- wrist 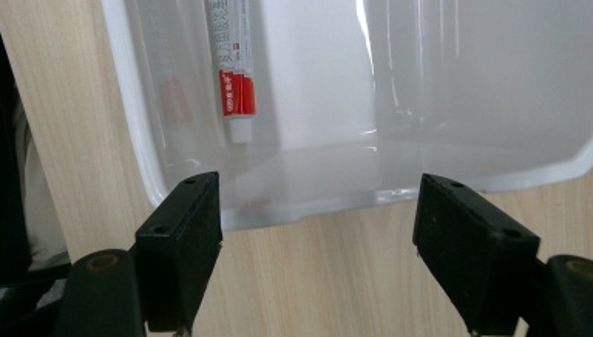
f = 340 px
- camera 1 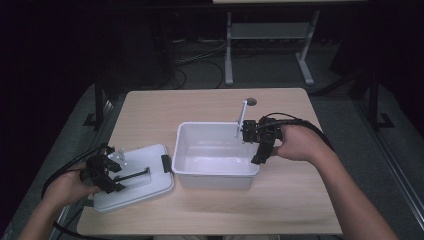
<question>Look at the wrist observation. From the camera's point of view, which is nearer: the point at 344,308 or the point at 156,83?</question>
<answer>The point at 156,83.</answer>
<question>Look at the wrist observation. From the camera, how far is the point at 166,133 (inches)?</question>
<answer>9.3 in.</answer>
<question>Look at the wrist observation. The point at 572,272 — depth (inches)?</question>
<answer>2.6 in.</answer>
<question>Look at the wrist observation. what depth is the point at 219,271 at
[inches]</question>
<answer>10.2 in.</answer>
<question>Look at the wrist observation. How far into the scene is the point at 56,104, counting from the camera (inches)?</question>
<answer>8.7 in.</answer>
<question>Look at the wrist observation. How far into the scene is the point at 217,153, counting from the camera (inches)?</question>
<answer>9.5 in.</answer>
